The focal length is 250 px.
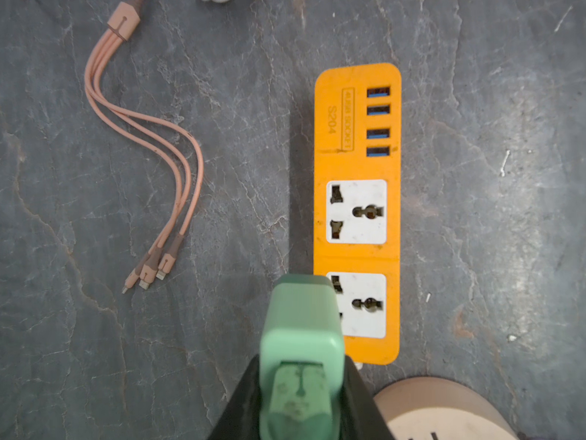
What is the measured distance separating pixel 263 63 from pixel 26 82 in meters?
0.228

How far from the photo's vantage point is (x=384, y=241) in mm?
137

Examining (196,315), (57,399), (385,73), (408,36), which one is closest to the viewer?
(385,73)

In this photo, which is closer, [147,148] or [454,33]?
[454,33]

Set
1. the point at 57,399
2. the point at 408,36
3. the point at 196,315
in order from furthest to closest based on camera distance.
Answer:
the point at 57,399
the point at 196,315
the point at 408,36

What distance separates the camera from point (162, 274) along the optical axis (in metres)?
0.200

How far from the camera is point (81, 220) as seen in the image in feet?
0.733

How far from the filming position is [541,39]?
14.7 cm

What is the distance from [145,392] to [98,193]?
161mm

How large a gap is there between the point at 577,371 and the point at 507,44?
0.190 metres

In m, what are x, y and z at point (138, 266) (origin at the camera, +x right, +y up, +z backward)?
(-0.123, -0.035, -0.203)

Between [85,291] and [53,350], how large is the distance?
0.062 meters

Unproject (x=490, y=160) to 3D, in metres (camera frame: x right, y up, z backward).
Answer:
(0.124, 0.035, -0.152)

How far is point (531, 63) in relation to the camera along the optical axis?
148mm

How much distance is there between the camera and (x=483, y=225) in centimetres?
15.2

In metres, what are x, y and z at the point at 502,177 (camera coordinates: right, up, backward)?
(0.131, 0.024, -0.150)

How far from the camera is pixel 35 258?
9.25 inches

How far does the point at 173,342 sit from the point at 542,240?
266mm

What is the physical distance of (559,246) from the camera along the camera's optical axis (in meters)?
0.143

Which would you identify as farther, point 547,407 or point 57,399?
point 57,399

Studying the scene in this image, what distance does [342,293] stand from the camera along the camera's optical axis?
14.3 cm

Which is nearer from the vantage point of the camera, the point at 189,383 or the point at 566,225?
the point at 566,225

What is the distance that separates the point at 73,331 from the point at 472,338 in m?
0.317
